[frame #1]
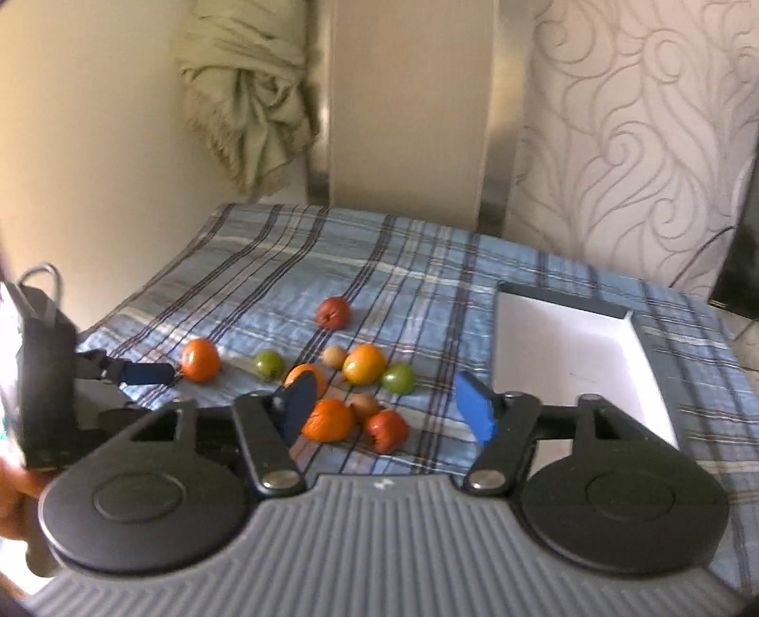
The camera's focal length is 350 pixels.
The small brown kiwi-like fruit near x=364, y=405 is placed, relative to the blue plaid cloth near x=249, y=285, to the right in this shot.
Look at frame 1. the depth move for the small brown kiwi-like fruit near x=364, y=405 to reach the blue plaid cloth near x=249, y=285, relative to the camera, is farther
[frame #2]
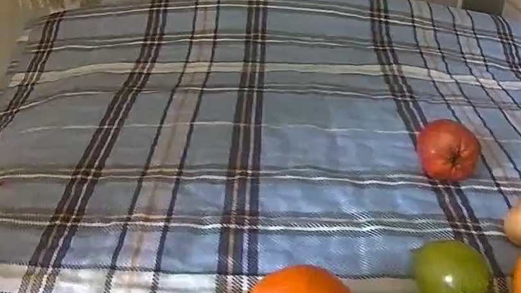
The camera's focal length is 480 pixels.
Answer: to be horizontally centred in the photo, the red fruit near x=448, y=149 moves left.
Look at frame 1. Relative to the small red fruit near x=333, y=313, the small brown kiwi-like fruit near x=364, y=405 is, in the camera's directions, 36 mm right, 62 mm down and 94 mm back.
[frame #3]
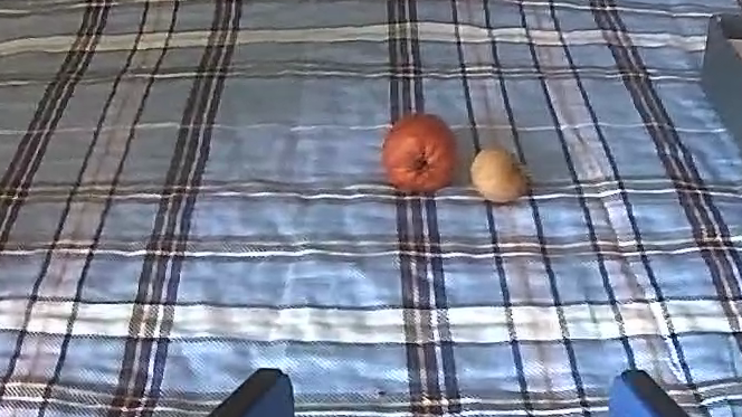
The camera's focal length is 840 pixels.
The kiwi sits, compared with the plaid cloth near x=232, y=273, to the right in the photo.
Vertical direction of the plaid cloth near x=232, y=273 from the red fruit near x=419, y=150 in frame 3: down
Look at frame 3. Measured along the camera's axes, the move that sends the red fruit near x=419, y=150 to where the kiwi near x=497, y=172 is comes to 33 mm right, 9 mm down and 1 mm forward.
